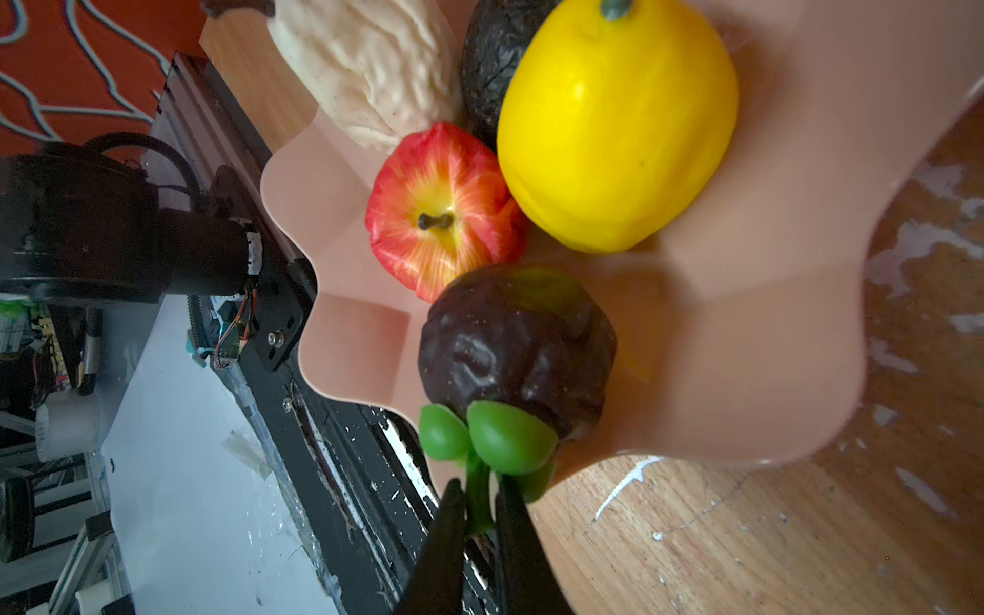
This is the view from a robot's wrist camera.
Prompt: With y pointing up, when moving the mouse from the dark avocado to the mangosteen, is the vertical offset negative or positive?
Response: negative

Prompt: If you spun the picture half a turn, which of the red apple or the beige fruit at (367, 69) would sit higher in the frame?
Response: the red apple

